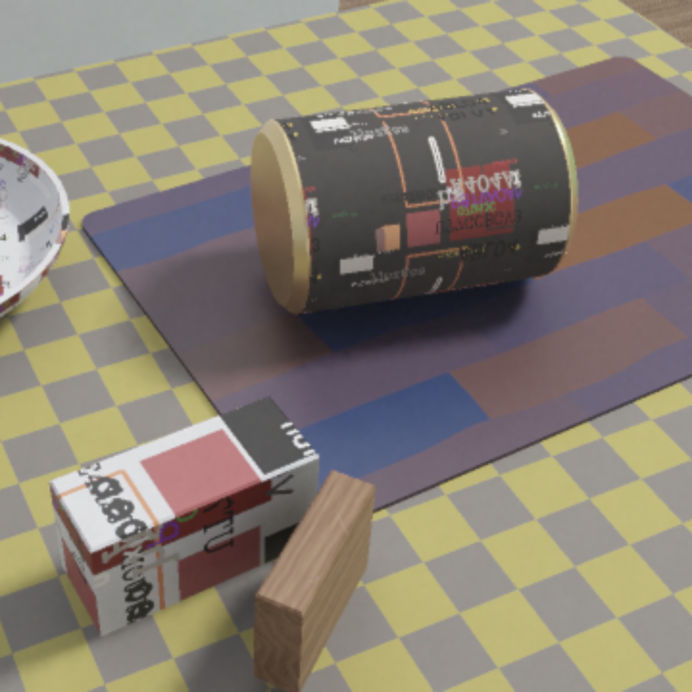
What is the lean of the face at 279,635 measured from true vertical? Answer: 0°
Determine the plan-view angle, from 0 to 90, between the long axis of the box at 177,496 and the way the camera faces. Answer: 55°
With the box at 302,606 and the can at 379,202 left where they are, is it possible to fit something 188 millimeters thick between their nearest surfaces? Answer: No
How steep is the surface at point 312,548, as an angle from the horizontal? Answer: 0°
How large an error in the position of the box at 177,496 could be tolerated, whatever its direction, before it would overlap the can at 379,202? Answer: 65 millimeters
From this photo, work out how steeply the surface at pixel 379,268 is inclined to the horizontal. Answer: 88°
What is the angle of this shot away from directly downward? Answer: 48°
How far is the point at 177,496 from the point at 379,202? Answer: 140 millimeters
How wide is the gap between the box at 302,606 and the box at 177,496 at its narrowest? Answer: 5 millimeters
